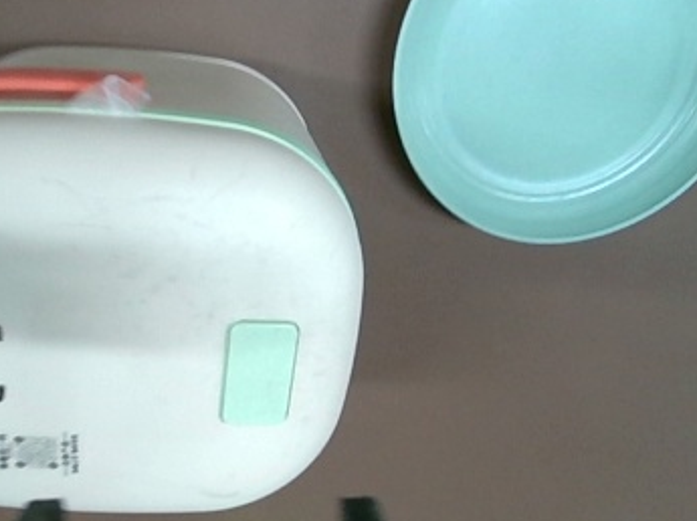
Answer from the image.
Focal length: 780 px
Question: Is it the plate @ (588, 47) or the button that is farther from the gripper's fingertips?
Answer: the plate

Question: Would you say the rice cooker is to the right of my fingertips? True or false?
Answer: false

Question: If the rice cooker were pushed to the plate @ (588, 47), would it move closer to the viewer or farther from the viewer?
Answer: farther

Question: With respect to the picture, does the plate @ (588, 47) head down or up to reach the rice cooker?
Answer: down

